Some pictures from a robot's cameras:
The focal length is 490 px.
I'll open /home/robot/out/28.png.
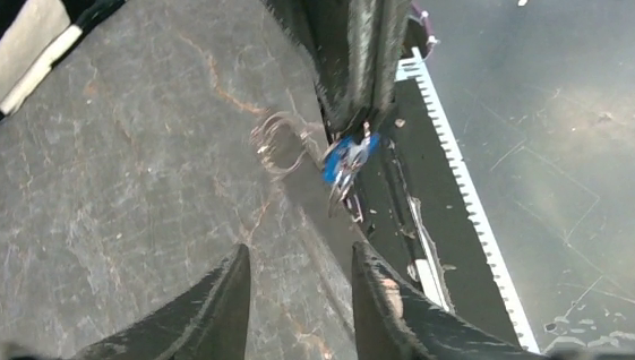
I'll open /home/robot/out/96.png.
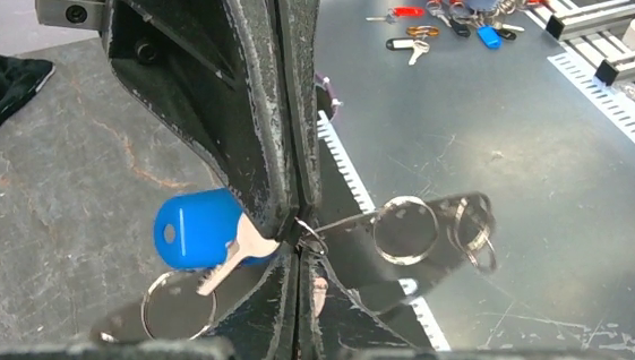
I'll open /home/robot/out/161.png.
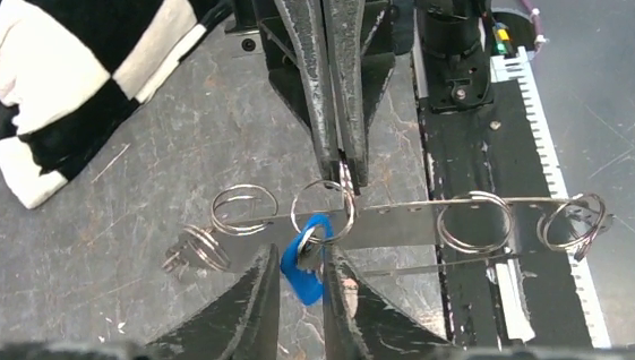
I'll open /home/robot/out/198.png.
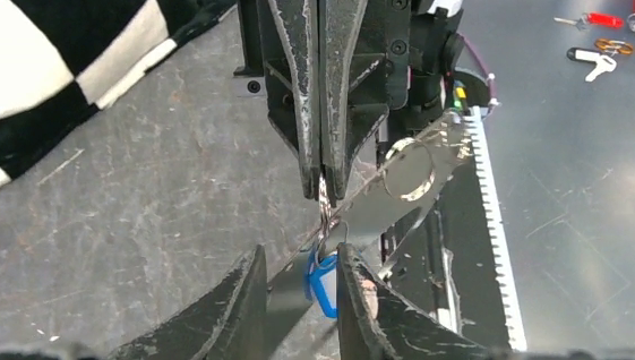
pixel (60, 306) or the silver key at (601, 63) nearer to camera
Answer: Pixel (60, 306).
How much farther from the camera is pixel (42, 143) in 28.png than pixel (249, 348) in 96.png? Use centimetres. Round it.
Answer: 47 cm.
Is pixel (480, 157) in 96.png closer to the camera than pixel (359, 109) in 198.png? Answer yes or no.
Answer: No.
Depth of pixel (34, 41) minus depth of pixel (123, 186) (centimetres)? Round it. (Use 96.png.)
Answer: 20 cm.
